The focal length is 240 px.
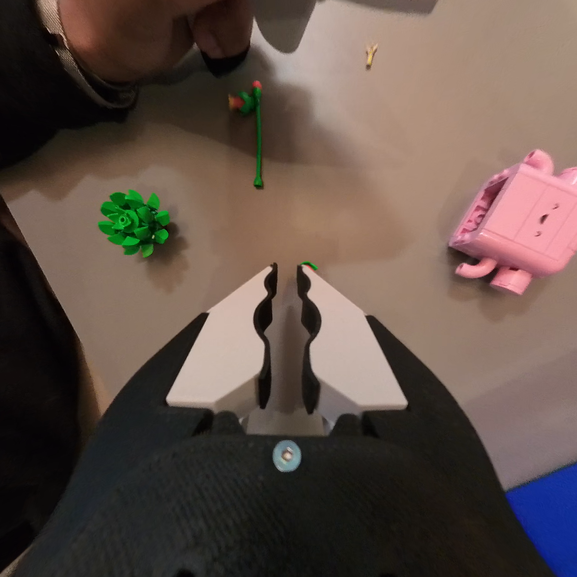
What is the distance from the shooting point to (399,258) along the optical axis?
0.564 feet

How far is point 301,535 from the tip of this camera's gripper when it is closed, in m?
0.125

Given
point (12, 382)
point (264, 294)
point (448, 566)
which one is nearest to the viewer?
point (448, 566)

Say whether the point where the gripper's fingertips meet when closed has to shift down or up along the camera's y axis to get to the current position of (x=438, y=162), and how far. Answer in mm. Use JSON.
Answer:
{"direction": "up", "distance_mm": 71}

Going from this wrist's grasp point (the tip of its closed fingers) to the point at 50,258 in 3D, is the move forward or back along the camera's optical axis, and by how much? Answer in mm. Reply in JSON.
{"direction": "forward", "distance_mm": 67}

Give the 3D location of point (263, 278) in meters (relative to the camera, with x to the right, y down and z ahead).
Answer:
(-0.012, -0.005, 0.117)

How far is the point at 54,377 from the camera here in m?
0.218

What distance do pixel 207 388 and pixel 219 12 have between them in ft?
0.612

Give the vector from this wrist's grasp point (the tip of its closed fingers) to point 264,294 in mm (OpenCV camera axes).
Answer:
(-10, 17, -48)

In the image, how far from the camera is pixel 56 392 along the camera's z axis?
0.218 m

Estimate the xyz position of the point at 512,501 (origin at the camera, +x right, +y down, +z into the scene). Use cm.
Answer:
(14.9, 14.2, 16.1)

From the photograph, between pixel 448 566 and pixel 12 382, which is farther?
pixel 12 382

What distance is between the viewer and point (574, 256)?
154mm

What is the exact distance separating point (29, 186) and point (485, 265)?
36.8 cm

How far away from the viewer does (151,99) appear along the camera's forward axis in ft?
0.636

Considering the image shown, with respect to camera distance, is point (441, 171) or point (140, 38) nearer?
point (140, 38)

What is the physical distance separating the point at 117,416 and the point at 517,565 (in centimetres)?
8.4

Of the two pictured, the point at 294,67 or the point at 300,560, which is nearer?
the point at 300,560

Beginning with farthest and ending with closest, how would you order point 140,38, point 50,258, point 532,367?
point 50,258 > point 532,367 > point 140,38

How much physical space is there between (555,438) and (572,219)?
0.476 feet

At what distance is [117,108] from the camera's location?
18.3cm

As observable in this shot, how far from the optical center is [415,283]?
171 millimetres

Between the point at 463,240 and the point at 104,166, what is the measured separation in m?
0.278

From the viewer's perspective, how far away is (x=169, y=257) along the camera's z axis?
201 mm

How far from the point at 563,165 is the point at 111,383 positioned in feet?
1.233

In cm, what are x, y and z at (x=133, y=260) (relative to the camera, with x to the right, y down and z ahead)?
(-13.3, -2.4, 20.7)

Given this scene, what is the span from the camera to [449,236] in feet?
0.543
